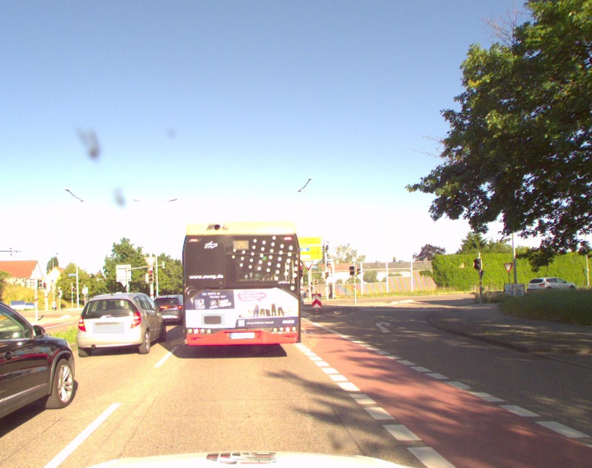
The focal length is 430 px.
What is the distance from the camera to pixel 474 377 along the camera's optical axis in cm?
757

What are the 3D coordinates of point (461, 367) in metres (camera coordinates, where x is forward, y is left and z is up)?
(8.46, -3.10, -2.53)

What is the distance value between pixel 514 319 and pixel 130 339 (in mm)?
14271

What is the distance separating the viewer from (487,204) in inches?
625

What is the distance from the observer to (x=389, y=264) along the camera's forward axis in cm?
6765

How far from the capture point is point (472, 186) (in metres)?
14.3

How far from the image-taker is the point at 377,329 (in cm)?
1641

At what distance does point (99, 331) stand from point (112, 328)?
1.03 feet

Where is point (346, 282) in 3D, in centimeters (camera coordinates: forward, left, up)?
(6644, -730, -738)

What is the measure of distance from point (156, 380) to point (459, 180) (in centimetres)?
1064

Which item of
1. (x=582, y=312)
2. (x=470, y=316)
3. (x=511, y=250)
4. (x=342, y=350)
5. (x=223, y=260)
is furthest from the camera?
(x=511, y=250)

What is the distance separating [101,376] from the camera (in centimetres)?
741

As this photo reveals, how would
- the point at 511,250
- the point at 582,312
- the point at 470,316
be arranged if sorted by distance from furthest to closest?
the point at 511,250
the point at 470,316
the point at 582,312

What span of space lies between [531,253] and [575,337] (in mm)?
6722

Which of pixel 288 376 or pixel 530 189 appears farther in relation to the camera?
pixel 530 189

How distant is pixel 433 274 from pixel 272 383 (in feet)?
215

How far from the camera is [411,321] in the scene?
1949cm

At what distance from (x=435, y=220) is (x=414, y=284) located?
5376 cm

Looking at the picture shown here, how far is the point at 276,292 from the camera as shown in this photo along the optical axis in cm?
919

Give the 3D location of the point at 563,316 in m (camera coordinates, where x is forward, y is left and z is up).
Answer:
(16.18, -9.14, -2.93)

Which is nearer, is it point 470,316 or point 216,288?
point 216,288

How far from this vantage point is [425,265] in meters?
77.7

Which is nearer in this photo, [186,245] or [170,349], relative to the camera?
[186,245]
